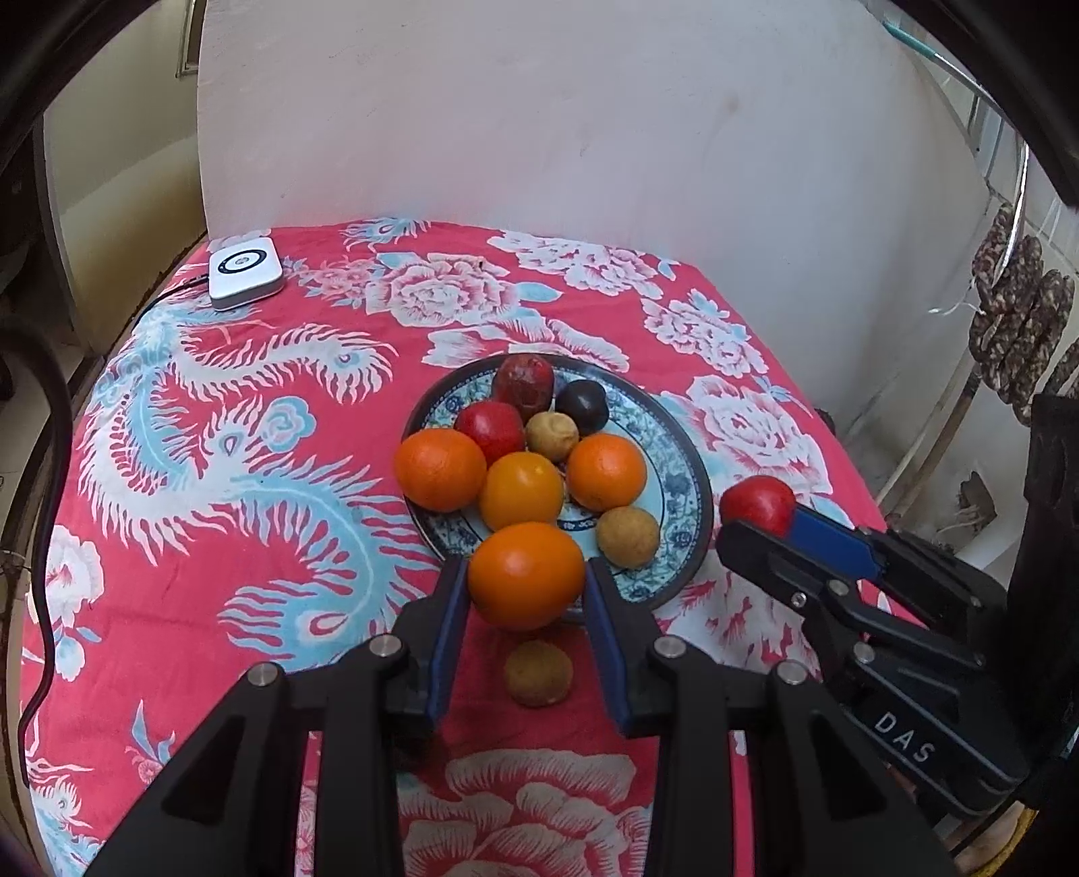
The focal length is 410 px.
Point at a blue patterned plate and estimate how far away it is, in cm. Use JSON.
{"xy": [682, 473], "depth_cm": 20.2}
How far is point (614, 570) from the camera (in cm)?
16.6
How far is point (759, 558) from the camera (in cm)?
11.8
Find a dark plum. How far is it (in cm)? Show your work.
Location: (584, 407)
Edges: (566, 384), (605, 425)
Apparent size = √((605 - 566)² + (425 - 384)²) = 57 px
Physical size ≈ 2.8 cm
Depth = focal length · physical size / apparent size = 410 · 2.8 / 57 = 20.1 cm
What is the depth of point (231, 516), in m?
0.15
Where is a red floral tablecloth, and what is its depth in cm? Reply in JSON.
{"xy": [237, 473], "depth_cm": 15.9}
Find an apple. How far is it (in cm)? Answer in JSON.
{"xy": [757, 503], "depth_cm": 12.7}
